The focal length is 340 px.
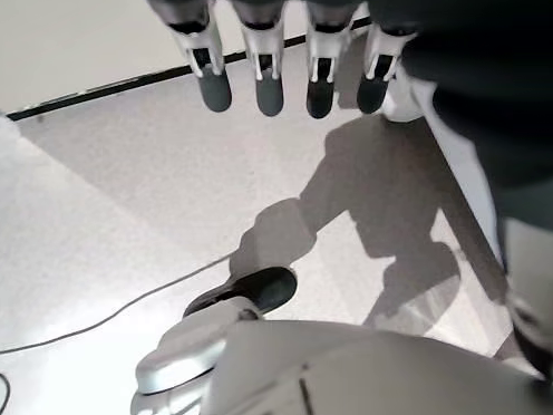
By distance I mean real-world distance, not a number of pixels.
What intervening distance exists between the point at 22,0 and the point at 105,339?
0.492 m

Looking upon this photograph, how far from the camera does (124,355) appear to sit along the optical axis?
22.33 inches

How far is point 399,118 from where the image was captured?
0.711 metres

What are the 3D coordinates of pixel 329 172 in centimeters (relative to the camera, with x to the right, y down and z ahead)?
(11.2, -7.3, 71.5)

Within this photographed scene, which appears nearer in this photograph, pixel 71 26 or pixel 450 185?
pixel 71 26

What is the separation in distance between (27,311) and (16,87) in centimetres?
36.7

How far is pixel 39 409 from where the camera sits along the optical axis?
0.530m

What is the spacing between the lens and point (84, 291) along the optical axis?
58.8cm

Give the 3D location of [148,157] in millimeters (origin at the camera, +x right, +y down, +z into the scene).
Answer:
(-242, -93, 675)

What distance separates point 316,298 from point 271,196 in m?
0.218

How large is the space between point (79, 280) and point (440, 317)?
66.5cm

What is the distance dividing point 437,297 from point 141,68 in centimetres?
71.7

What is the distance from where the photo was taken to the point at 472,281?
0.683 metres

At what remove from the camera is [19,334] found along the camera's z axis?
1.828ft

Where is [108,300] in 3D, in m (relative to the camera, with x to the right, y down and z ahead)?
(-0.282, 0.158, 0.589)

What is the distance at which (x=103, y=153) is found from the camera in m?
0.664

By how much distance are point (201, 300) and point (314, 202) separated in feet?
0.948

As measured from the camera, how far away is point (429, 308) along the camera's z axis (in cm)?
65.5

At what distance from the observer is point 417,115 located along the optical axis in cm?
68.9
